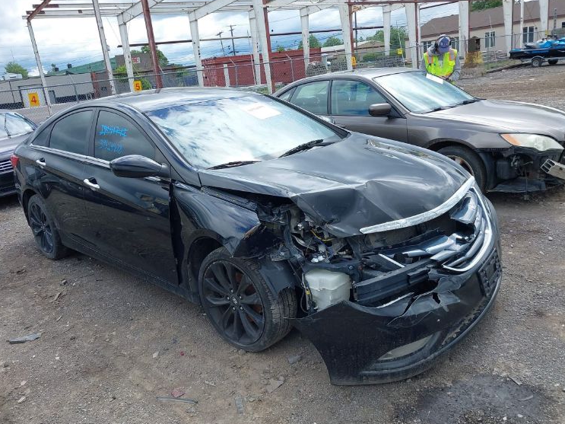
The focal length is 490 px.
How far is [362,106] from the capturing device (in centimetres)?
639

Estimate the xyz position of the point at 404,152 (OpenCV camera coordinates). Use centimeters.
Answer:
(91, -45, 374)

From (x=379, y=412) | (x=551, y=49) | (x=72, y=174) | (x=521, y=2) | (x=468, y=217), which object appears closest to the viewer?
(x=379, y=412)

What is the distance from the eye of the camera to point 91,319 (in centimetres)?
405

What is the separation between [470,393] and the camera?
2.68 metres

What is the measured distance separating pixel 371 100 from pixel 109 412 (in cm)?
480

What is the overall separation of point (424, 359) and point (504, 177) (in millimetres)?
3231

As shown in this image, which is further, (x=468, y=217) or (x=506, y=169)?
(x=506, y=169)

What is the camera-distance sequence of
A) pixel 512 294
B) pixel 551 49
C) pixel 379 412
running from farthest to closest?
pixel 551 49 → pixel 512 294 → pixel 379 412

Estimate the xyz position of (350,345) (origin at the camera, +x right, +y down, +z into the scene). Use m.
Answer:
(0.36, 0.71, 2.63)

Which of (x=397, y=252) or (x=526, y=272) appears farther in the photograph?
(x=526, y=272)

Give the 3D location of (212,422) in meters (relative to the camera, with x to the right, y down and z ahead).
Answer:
(-0.39, 1.17, 2.70)

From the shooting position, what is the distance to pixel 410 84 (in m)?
6.51

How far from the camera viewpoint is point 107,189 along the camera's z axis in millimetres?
3924

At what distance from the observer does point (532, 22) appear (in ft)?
183

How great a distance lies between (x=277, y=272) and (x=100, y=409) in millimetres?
1347

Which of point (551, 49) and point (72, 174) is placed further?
point (551, 49)

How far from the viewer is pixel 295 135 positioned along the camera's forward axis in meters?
4.04

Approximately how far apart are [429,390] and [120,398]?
6.03 ft

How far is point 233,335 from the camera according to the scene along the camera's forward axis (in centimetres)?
333

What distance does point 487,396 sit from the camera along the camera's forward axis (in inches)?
104

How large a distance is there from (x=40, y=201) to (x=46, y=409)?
8.90 feet

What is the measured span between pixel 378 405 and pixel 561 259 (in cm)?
239
